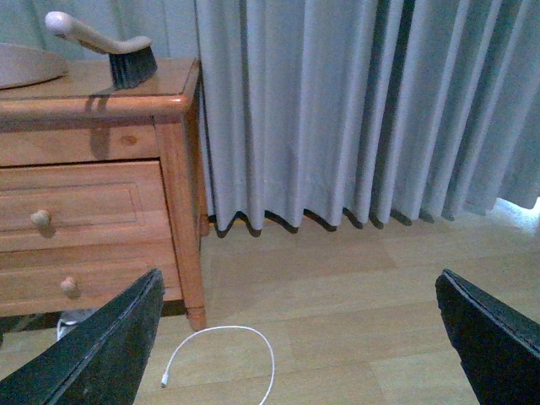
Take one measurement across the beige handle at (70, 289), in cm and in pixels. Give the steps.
Real size: about 3.8 cm
Opposite edges: (65, 278), (74, 298)
Size in the image = sqrt((74 - 65)^2 + (298 - 278)^2) = 22 px
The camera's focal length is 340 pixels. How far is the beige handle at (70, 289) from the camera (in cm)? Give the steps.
Distance = focal length * real size / size in the image = 340 * 3.8 / 22 = 58.7 cm
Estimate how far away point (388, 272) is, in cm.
93.7
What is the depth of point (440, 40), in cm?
76.8
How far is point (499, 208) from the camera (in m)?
1.180
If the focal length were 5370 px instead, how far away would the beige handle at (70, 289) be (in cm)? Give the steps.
Distance = focal length * real size / size in the image = 5370 * 3.8 / 22 = 927.5 cm
